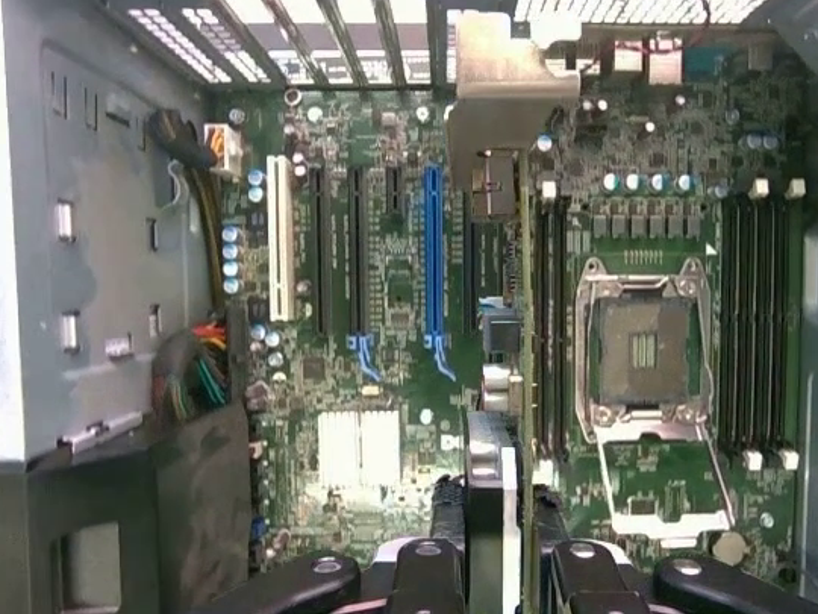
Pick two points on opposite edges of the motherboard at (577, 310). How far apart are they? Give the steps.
Actual size: about 30.5 cm
Opposite edges: (247, 306), (797, 314)
Apparent size = sqrt((797 - 247)^2 + (314 - 306)^2) = 550 px
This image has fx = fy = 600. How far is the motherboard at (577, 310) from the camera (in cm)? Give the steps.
Distance = focal length * actual size / apparent size = 600 * 30.5 / 550 = 33.3 cm
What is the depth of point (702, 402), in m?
0.335
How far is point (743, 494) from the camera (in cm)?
34.0
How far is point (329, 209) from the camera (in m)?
0.322
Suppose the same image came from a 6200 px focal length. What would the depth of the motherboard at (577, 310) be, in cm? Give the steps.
Distance = focal length * actual size / apparent size = 6200 * 30.5 / 550 = 343.8 cm
